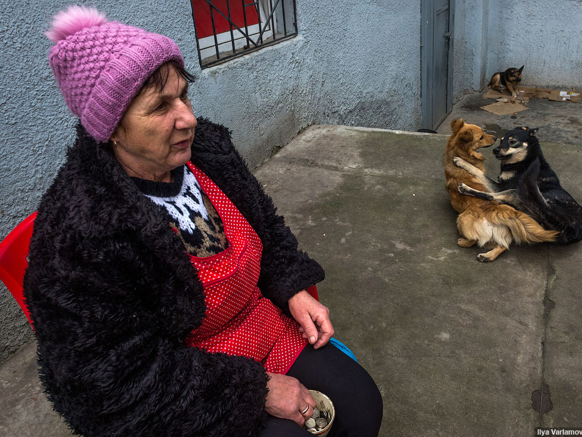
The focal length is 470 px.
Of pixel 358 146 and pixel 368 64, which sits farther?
pixel 368 64

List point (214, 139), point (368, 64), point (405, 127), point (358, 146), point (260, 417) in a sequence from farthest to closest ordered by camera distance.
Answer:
point (405, 127) → point (368, 64) → point (358, 146) → point (214, 139) → point (260, 417)

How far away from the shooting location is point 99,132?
129cm

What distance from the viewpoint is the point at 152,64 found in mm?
1264

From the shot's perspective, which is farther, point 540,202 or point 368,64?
point 368,64

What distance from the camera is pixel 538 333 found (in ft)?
7.66

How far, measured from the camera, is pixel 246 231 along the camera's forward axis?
1.65 metres

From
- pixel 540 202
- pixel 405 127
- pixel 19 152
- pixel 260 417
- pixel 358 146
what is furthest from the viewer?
pixel 405 127

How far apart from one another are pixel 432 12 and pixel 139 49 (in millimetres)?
6970

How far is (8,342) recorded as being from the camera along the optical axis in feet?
7.88

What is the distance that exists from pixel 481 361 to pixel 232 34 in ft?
10.3

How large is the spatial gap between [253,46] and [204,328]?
346cm

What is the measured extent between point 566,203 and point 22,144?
3107 millimetres

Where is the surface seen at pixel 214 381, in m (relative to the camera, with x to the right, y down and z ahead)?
(-0.21, 0.44, 1.30)

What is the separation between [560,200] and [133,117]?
268 cm

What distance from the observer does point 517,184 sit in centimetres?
303

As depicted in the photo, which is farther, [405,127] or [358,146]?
[405,127]

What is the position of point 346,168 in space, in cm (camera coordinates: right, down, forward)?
(49, -45, 421)

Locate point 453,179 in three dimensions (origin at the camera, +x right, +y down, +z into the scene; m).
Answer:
(1.12, -0.27, 3.24)

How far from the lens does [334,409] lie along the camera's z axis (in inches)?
59.0

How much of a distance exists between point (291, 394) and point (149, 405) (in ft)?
1.36

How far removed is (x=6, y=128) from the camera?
2298 mm

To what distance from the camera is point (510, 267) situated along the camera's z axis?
284 cm
